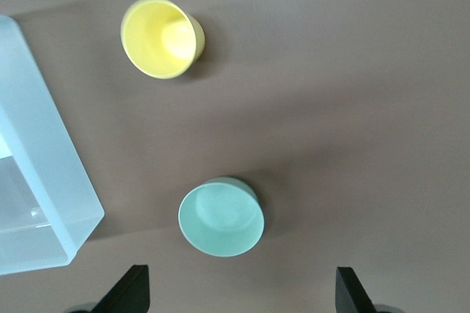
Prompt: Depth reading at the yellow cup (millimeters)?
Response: around 369 millimetres

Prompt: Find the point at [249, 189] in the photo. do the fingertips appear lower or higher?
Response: lower

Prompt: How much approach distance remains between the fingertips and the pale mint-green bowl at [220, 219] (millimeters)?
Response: around 318 millimetres

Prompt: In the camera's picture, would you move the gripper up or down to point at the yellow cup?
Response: up

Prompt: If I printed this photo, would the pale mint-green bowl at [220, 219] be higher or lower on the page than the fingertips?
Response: higher

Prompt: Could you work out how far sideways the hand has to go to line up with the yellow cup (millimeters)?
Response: left by 110 millimetres

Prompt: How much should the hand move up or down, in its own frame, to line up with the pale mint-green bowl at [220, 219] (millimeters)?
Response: down by 69 millimetres

